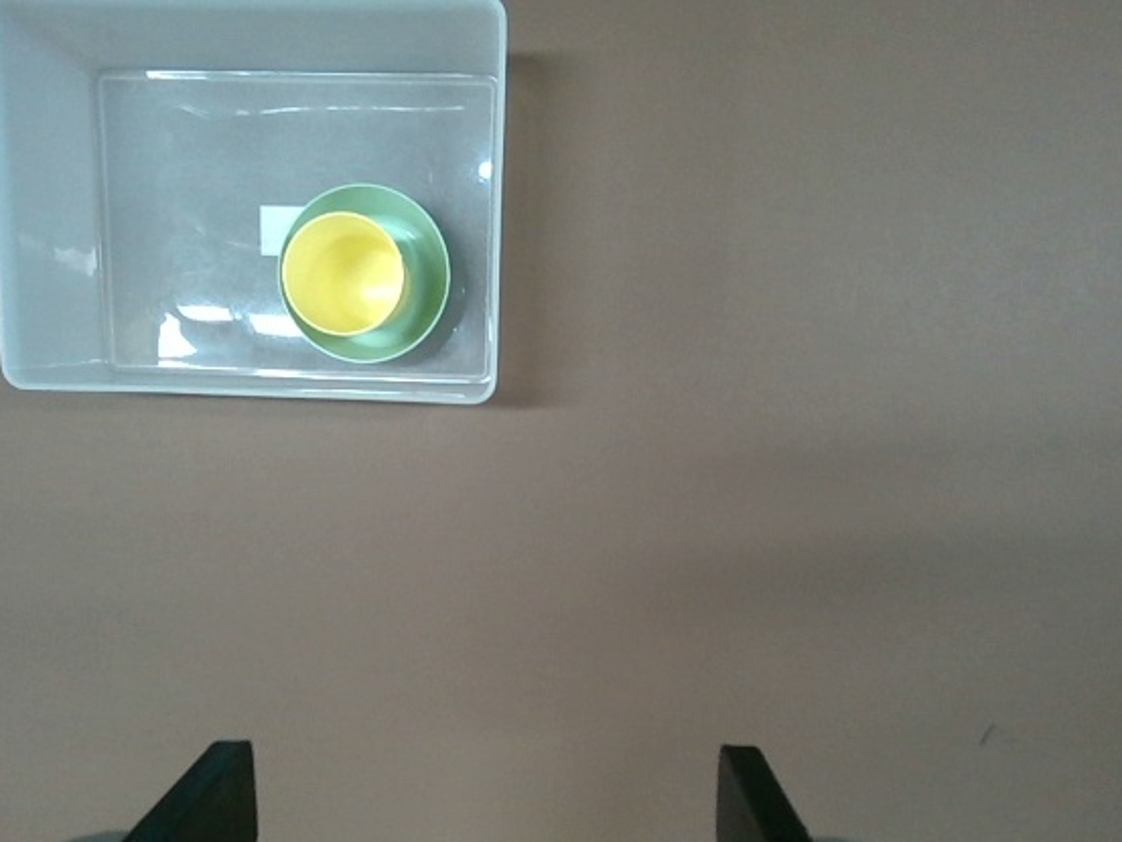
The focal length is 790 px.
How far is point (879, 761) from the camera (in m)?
0.624
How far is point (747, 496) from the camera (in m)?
0.594
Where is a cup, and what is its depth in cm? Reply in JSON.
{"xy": [341, 272], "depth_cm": 50.8}
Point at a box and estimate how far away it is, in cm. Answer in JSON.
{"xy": [43, 203], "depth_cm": 53.5}
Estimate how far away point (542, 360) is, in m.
0.585
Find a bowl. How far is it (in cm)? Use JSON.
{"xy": [421, 305], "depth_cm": 52.5}
